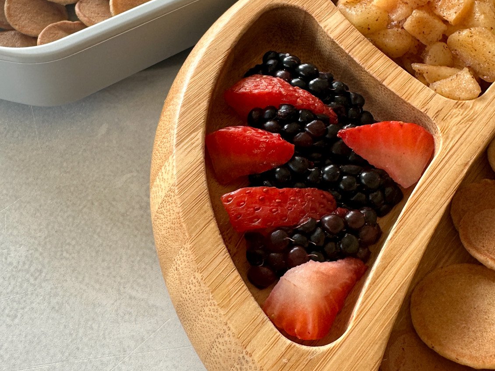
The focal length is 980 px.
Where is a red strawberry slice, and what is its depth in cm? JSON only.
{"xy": [274, 207], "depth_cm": 29.4}
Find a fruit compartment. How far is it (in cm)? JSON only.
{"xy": [326, 59], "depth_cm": 34.2}
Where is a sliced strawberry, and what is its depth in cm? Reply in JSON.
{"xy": [272, 97], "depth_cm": 31.6}
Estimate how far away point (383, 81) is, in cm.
32.2
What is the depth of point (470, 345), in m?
0.280
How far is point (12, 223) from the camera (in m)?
0.329
